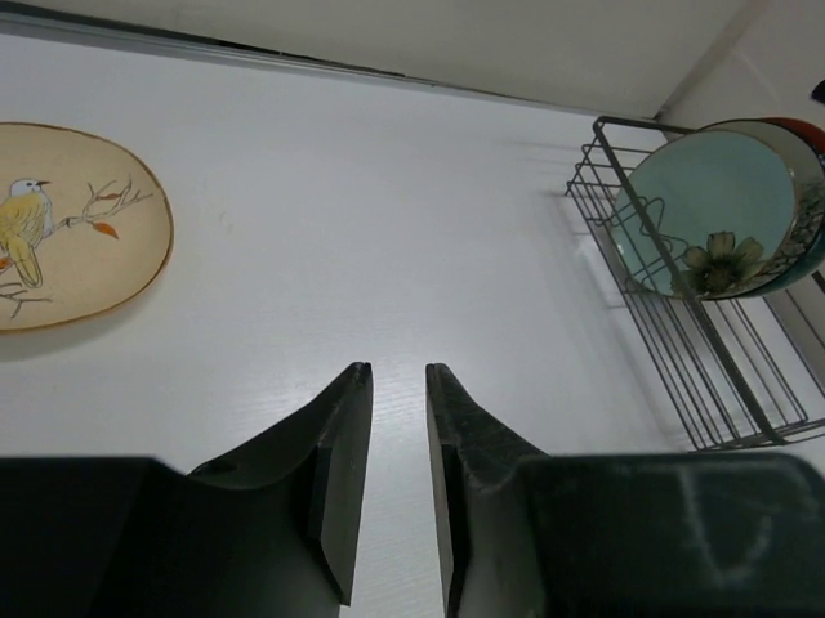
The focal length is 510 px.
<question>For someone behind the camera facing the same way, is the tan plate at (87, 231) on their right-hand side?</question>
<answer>no</answer>
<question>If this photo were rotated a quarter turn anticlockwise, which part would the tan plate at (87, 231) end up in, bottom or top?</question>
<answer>bottom</answer>
